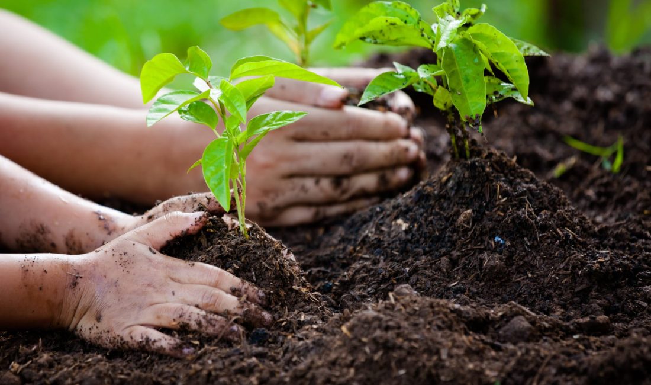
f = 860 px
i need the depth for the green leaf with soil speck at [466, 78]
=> That's 591 mm.
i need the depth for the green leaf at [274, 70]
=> That's 577 mm.
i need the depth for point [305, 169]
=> That's 804 mm.
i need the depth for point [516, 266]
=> That's 613 mm.
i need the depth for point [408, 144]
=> That's 843 mm.
